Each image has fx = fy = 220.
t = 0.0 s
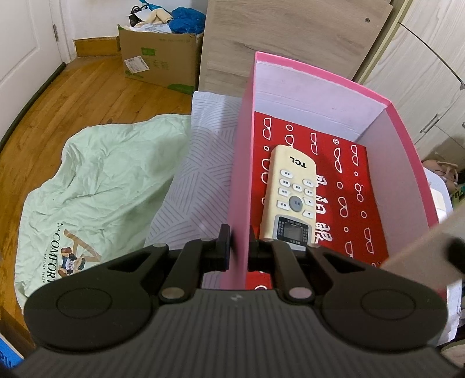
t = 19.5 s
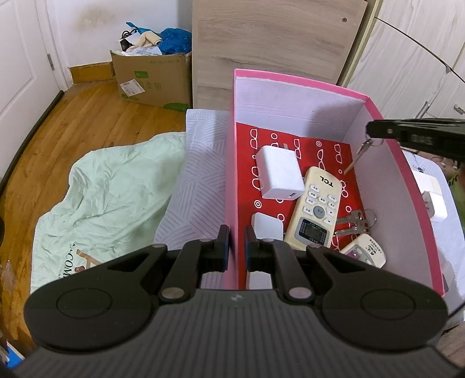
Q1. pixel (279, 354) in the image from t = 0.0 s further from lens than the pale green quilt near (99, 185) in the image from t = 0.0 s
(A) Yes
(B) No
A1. (B) No

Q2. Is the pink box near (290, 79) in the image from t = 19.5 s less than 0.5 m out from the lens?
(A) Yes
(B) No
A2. (A) Yes

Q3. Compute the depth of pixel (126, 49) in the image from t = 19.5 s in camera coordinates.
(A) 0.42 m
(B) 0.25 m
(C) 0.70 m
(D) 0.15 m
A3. (C) 0.70 m

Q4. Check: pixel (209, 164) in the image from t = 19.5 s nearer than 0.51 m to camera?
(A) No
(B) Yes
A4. (B) Yes

